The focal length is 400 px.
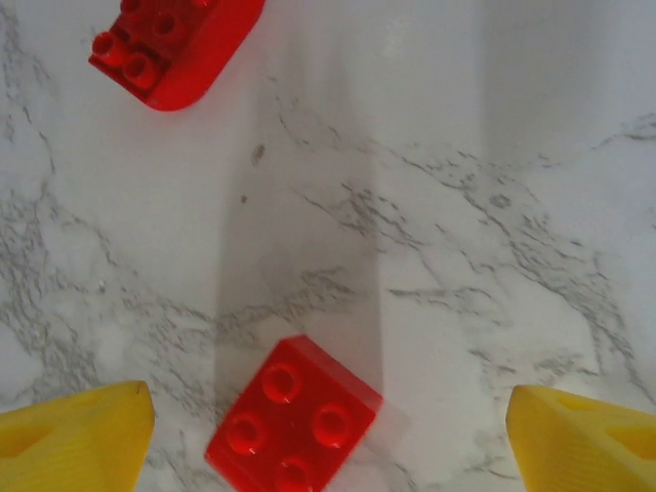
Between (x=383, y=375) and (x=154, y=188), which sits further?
(x=154, y=188)

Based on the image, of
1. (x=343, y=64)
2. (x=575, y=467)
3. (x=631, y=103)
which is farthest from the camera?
(x=343, y=64)

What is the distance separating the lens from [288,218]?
131 mm

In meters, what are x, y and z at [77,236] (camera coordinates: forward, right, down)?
(0.150, -0.094, -0.005)

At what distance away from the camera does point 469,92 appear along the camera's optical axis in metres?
0.123

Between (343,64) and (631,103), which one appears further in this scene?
(343,64)

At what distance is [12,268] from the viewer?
0.155 metres

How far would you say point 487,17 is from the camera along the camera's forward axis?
0.125 metres

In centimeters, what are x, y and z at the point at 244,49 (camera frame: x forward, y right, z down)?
(14.4, -3.0, -7.2)

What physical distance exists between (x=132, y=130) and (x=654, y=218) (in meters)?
0.171

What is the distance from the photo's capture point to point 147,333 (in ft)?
0.451

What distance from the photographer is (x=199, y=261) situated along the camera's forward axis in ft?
0.448

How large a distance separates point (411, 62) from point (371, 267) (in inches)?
2.64

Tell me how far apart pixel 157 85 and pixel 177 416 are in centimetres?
10.7

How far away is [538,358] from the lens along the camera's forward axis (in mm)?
109

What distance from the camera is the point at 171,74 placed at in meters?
0.128

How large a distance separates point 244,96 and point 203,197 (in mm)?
38

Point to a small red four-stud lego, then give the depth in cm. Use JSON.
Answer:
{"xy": [292, 422], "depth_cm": 10.0}
